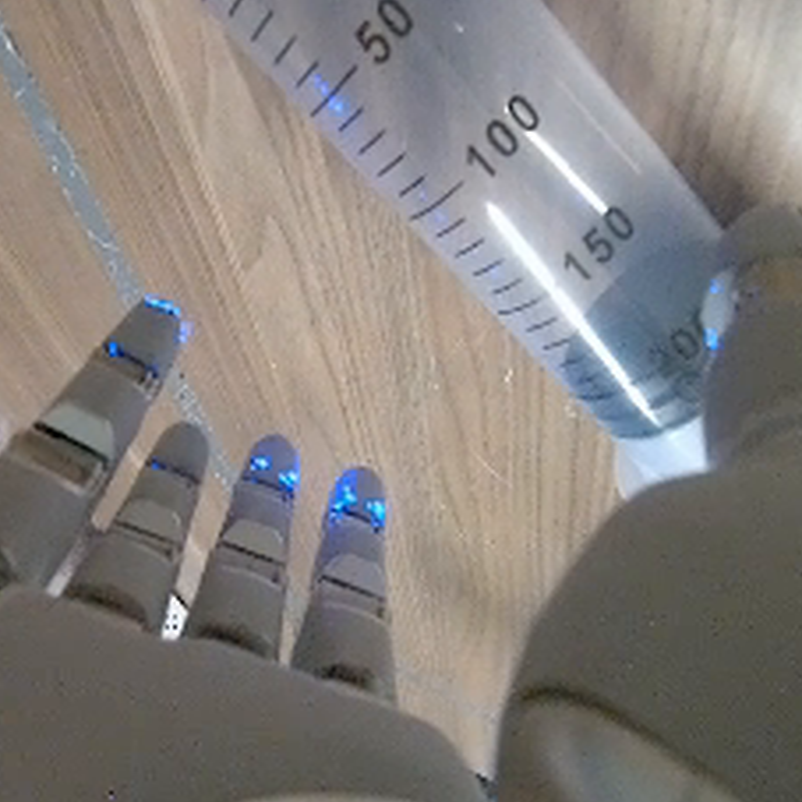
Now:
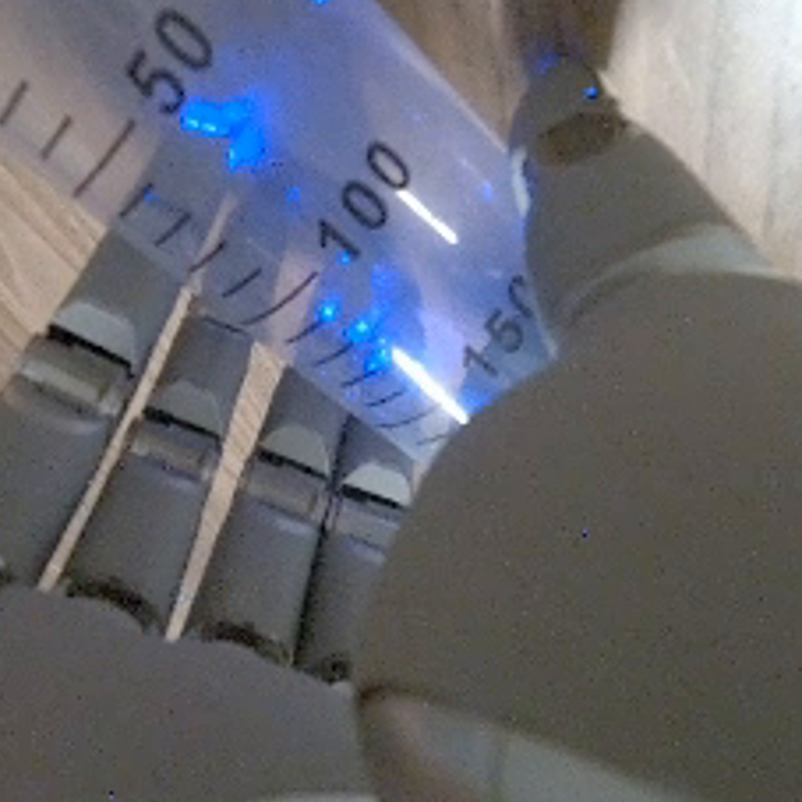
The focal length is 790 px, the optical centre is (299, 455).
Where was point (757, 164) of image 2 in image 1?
out of view
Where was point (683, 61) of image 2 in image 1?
out of view
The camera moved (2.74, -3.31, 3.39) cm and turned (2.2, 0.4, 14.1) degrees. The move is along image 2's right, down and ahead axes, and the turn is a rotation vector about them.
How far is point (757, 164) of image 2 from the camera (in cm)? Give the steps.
In image 1: out of view, so can't triangulate
Depth ≈ 13.2 cm
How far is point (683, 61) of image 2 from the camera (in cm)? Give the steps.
In image 1: out of view, so can't triangulate
Depth ≈ 12.1 cm
